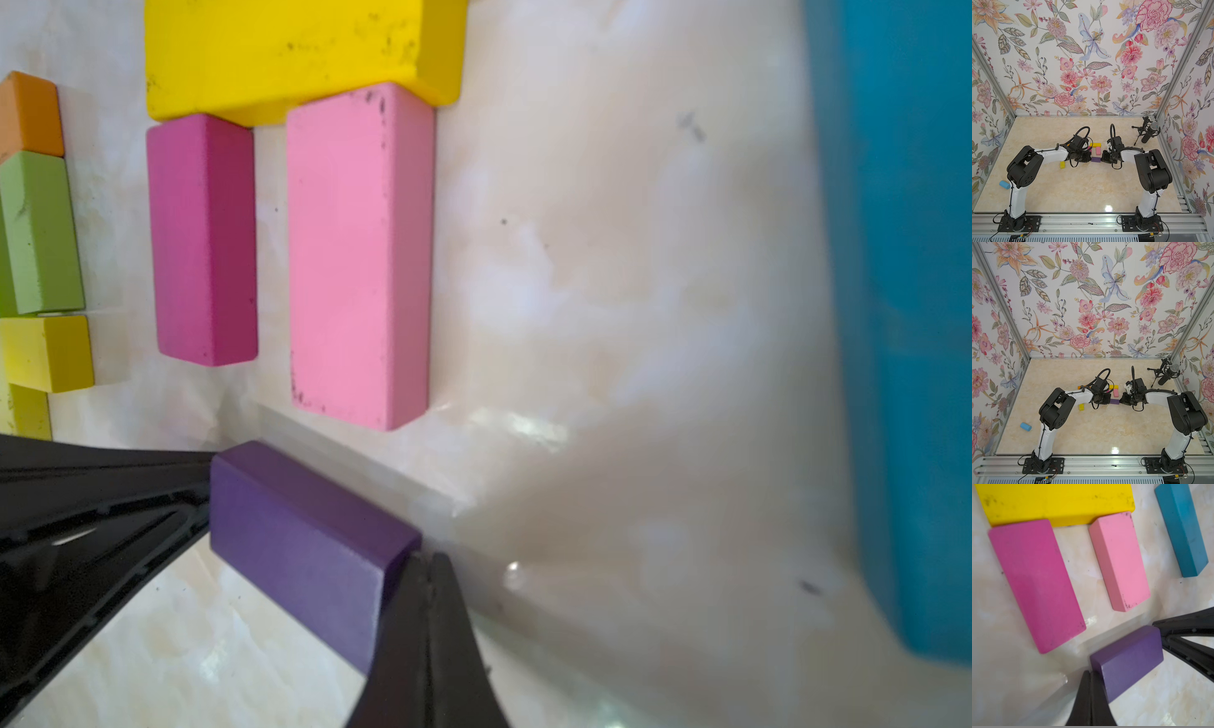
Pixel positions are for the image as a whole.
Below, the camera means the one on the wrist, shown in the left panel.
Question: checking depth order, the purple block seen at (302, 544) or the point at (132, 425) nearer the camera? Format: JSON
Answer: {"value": "purple block seen at (302, 544)"}

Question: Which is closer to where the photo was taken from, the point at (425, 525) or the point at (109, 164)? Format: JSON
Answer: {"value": "point at (425, 525)"}

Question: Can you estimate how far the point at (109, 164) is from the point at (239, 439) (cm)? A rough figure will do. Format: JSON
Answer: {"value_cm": 12}

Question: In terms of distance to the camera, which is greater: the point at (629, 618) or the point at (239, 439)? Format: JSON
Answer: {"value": "point at (239, 439)"}

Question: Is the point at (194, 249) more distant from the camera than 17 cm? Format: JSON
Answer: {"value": false}

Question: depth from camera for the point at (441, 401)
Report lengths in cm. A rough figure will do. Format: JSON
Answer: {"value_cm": 9}

